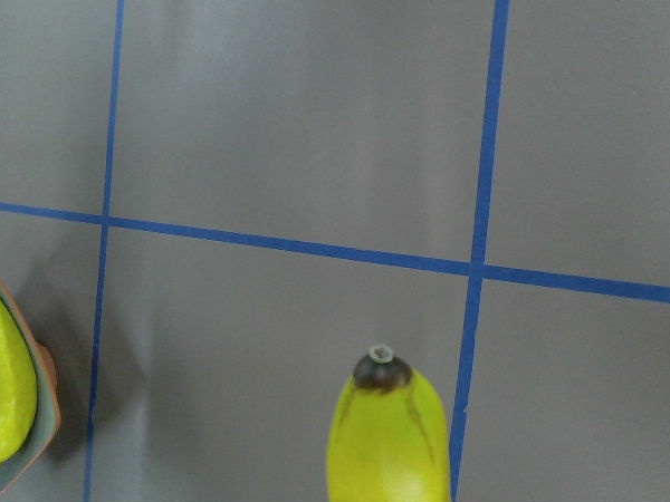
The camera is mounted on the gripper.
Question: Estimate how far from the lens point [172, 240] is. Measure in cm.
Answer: Roughly 51.6 cm.

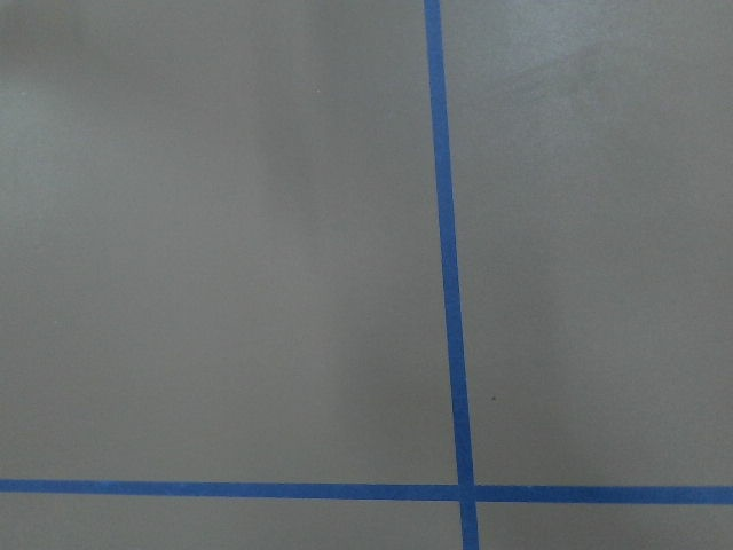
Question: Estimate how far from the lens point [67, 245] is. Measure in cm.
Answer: Roughly 41.5 cm.

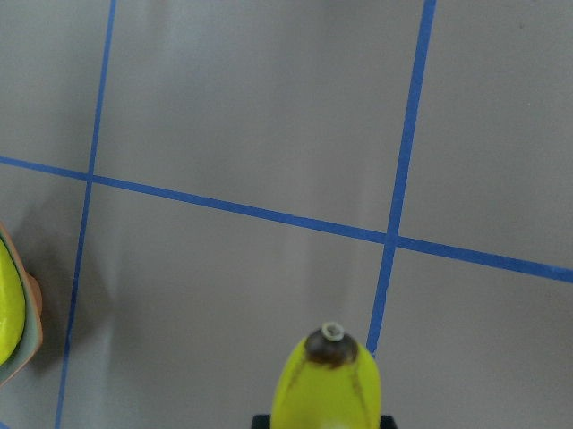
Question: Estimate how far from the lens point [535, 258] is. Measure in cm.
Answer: Roughly 32.2 cm.

